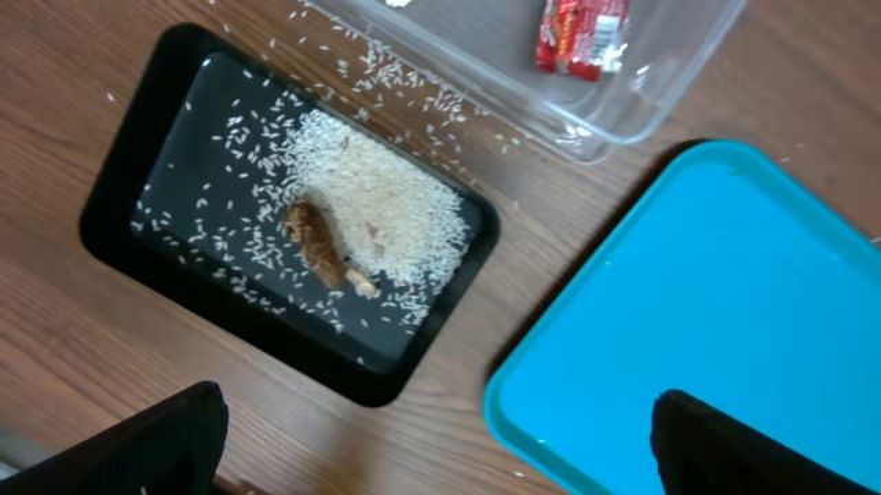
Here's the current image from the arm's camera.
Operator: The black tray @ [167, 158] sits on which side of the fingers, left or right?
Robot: left
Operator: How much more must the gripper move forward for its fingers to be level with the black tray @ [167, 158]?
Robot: 0.272 metres
